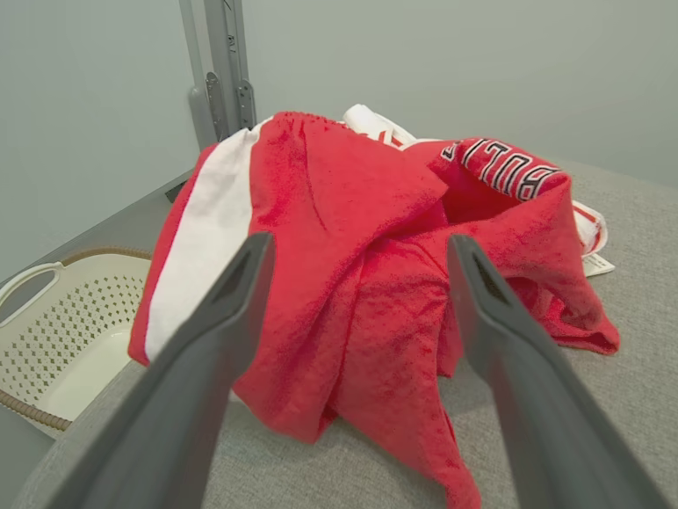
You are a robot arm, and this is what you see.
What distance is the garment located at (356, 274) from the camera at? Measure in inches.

6.2 in

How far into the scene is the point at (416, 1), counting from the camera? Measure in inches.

25.8 in

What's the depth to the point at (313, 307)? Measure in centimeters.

15.4 cm

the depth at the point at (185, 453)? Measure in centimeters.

6.4 cm

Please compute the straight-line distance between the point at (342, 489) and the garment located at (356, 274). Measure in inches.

4.1 in

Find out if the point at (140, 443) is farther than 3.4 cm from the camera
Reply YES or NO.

YES

